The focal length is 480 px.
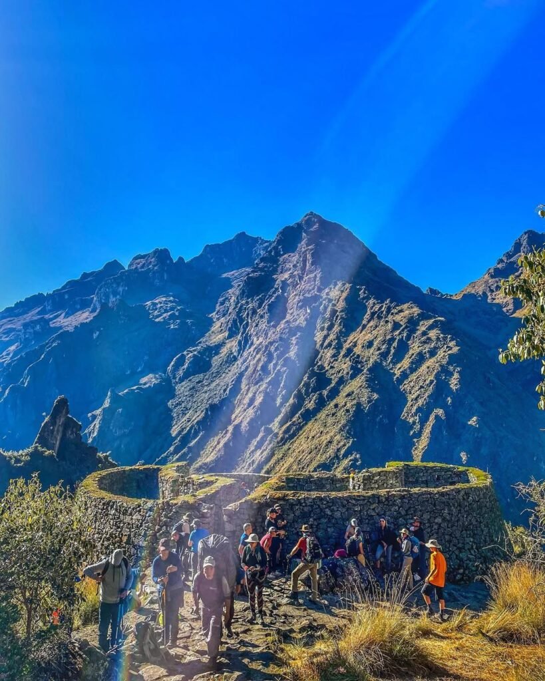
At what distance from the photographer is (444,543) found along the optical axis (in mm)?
14086

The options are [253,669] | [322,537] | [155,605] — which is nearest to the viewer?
[253,669]

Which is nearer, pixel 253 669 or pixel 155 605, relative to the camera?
pixel 253 669

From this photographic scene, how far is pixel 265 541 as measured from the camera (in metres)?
11.6

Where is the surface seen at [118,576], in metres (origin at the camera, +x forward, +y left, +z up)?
(8.43, 2.71, -4.13)

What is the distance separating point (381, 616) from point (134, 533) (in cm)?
817

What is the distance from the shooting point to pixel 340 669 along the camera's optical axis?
698cm

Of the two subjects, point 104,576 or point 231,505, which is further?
point 231,505

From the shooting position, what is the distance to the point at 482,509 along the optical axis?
15.4 metres

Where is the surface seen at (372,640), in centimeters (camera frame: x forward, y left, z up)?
(740, -154, -462)

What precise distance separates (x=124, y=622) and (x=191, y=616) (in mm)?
1385

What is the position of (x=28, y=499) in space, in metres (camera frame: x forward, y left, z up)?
(10.05, 5.10, -3.32)

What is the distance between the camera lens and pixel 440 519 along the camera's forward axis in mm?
14195

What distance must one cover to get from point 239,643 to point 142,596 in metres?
3.82

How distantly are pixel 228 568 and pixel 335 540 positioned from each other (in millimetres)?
5728

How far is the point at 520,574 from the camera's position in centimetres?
1070

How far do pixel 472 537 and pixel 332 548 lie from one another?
15.5 feet

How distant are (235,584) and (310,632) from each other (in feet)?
6.35

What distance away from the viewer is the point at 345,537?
41.5ft

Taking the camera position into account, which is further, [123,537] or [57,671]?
[123,537]

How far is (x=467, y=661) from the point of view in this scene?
24.9 ft

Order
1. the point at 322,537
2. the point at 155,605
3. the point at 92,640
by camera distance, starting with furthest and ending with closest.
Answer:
the point at 322,537 > the point at 155,605 > the point at 92,640

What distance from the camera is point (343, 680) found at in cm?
672
